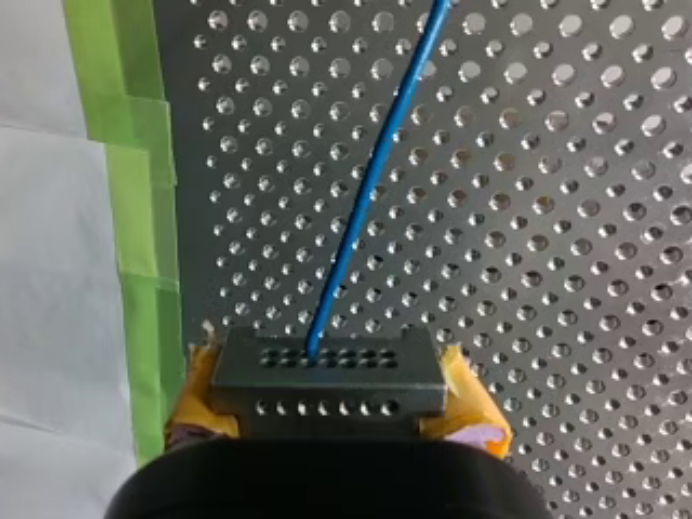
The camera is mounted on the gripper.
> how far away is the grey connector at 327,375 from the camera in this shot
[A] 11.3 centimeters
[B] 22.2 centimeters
[A] 11.3 centimeters
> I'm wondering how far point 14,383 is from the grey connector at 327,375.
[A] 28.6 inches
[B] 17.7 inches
[B] 17.7 inches
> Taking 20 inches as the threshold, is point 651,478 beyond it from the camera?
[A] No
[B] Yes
[A] No
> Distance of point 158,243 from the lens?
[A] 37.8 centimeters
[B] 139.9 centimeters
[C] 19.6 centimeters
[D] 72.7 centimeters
[A] 37.8 centimeters
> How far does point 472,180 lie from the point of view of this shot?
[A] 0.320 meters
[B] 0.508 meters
[A] 0.320 meters
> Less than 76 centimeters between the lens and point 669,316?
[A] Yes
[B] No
[A] Yes
